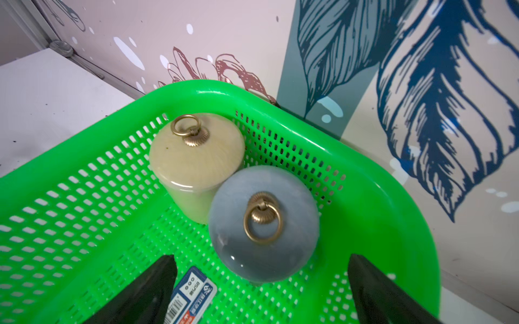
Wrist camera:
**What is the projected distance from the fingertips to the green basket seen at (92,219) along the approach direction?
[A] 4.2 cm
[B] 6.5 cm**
[B] 6.5 cm

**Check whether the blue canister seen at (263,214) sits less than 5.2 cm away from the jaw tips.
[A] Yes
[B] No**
[A] Yes

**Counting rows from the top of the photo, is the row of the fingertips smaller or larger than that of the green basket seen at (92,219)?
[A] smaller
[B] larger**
[B] larger

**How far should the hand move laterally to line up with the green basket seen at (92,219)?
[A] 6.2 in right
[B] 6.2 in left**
[B] 6.2 in left

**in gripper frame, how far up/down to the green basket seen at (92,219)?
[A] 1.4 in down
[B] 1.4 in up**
[A] 1.4 in down

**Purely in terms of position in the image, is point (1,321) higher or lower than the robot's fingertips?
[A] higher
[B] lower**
[B] lower

